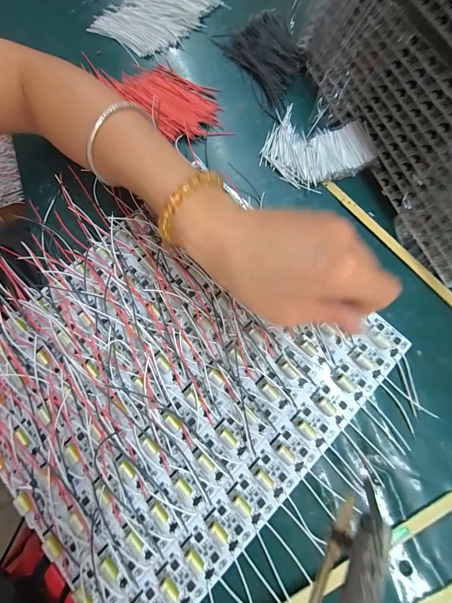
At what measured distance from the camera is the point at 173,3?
278 mm

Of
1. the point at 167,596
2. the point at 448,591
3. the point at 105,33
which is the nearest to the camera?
the point at 167,596

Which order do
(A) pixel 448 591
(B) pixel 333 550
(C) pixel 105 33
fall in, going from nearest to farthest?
1. (B) pixel 333 550
2. (A) pixel 448 591
3. (C) pixel 105 33

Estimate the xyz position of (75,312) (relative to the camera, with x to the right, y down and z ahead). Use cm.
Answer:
(-12.9, 0.7, 22.0)

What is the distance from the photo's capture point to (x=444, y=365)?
0.801 feet

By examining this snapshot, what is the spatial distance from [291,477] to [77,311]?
0.674 ft

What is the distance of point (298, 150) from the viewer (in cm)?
25.8

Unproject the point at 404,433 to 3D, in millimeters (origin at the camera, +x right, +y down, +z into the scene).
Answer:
(128, 93, 234)

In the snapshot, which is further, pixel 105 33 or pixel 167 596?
pixel 105 33

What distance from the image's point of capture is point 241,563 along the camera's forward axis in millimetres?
210

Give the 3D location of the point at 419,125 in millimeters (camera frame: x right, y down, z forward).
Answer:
(156, -148, 229)

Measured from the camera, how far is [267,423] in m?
0.22

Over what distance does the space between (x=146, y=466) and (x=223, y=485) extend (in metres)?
0.06

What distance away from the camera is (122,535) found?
20.4 centimetres

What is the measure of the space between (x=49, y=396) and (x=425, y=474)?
0.929ft

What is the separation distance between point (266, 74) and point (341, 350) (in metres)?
0.29

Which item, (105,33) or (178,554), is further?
(105,33)

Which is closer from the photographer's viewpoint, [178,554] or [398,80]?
[178,554]

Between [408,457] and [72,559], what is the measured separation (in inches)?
9.69

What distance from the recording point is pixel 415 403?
0.23 m

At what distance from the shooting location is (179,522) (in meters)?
0.21

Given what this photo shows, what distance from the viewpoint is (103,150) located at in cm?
18.1
